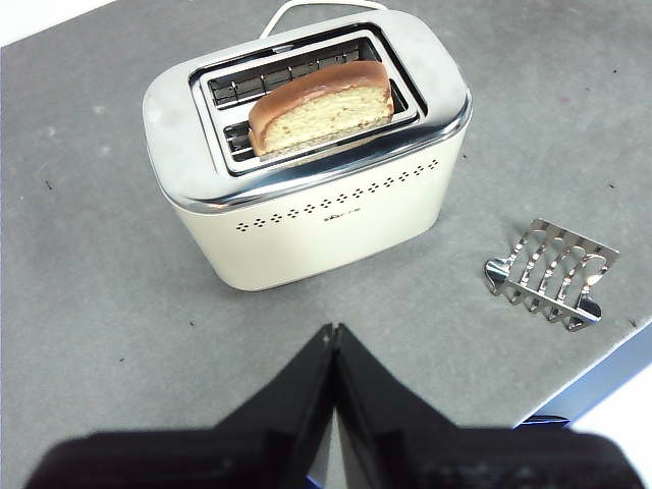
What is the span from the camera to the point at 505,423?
1.372 feet

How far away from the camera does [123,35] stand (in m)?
0.664

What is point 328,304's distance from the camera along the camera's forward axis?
1.553ft

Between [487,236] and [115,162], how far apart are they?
17.48 inches

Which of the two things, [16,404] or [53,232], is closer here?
[16,404]

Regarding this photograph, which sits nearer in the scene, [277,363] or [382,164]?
[382,164]

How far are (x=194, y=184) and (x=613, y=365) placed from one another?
416 millimetres

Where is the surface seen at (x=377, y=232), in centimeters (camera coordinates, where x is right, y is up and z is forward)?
(4.1, 1.2, 43.2)

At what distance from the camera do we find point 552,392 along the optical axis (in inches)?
16.87

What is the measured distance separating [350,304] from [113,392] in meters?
0.242

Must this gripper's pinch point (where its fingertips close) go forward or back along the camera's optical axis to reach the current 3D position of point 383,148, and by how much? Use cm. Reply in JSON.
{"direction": "forward", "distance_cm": 19.8}

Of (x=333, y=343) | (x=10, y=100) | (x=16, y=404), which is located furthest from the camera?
(x=10, y=100)

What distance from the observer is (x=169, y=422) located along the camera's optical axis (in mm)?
428

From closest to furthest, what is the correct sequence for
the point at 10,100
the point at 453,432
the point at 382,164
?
1. the point at 453,432
2. the point at 382,164
3. the point at 10,100

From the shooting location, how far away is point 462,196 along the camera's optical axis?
0.524m

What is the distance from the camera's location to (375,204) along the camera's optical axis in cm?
38.0

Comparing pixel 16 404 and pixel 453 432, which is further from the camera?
pixel 16 404

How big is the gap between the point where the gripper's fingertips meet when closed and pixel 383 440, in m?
0.067

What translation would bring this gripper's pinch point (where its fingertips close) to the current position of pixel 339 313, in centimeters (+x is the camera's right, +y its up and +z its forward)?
(0.6, -4.2, 33.5)

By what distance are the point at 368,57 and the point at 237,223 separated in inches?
6.96

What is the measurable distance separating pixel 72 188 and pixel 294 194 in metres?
0.358

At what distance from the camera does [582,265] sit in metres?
0.435

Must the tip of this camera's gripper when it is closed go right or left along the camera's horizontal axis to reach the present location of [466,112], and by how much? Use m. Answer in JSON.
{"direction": "right", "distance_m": 0.098}

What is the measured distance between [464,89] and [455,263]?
195 millimetres

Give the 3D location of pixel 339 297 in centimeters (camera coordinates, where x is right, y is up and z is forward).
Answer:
(0.6, -5.4, 47.5)

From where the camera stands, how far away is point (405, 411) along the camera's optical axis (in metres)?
0.084

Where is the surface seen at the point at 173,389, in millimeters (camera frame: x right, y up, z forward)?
(-152, -137, 441)
